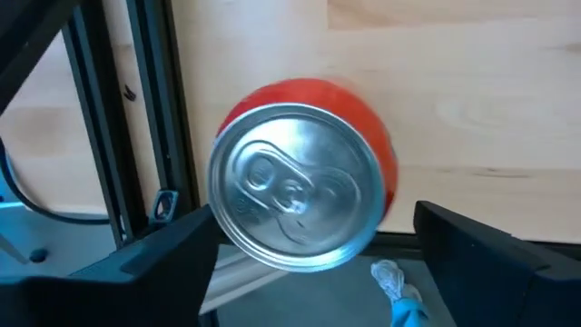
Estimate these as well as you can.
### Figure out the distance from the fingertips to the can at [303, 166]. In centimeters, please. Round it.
Measured at the fingertips, my distance to the can at [303, 166] is 3 cm.

